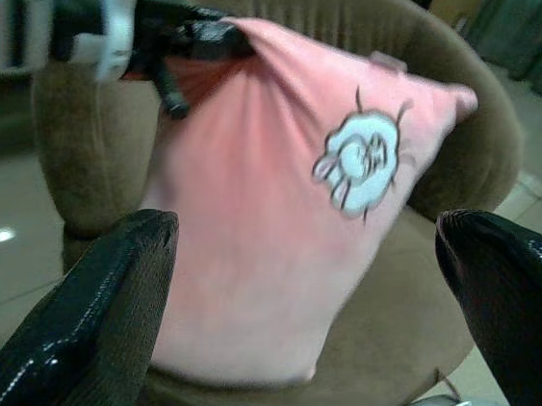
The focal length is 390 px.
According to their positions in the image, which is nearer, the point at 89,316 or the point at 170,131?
the point at 89,316

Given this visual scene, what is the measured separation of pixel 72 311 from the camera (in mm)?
62

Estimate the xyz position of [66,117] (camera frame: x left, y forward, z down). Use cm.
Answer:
(27.2, 52.6, -11.4)

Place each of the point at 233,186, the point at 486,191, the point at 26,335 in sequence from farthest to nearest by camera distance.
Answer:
the point at 486,191 → the point at 233,186 → the point at 26,335

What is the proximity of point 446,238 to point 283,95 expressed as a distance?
9.57 inches

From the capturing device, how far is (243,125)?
0.33 metres

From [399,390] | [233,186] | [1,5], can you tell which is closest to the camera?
[1,5]

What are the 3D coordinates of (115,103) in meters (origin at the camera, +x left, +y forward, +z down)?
(0.220, 0.554, -0.140)

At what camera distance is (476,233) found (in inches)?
3.32

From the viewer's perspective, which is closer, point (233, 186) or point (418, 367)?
point (233, 186)

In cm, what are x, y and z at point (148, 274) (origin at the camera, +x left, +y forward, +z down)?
(2.5, 8.1, 1.5)

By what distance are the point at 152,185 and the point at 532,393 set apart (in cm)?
35.1

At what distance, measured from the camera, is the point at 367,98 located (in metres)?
0.33

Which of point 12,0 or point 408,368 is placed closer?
point 12,0

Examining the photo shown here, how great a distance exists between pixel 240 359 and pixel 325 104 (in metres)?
0.28

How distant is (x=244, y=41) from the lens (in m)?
0.30

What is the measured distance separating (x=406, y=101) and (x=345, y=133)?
65mm

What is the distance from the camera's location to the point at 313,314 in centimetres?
40.6

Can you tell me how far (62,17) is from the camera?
209mm

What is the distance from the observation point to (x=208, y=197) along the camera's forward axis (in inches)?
14.04

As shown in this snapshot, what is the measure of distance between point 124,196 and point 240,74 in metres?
0.36

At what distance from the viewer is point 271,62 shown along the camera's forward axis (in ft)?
1.00

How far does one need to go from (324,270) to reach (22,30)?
0.958 ft
